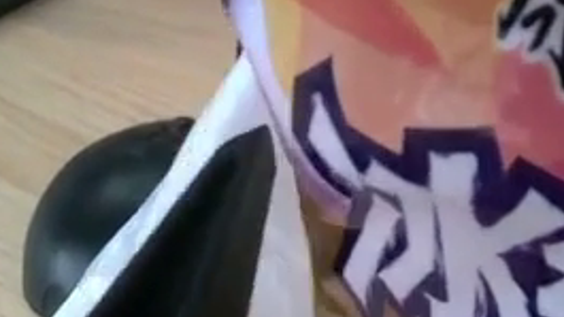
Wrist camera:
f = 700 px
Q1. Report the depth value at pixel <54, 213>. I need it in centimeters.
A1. roughly 22.9 centimeters

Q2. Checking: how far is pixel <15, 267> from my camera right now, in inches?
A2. roughly 9.8 inches

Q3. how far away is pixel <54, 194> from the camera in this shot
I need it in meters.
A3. roughly 0.234 meters

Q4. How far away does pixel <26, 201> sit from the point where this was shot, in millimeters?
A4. roughly 277 millimeters

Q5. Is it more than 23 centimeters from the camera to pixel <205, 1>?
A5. yes

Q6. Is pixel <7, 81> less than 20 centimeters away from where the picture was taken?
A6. no

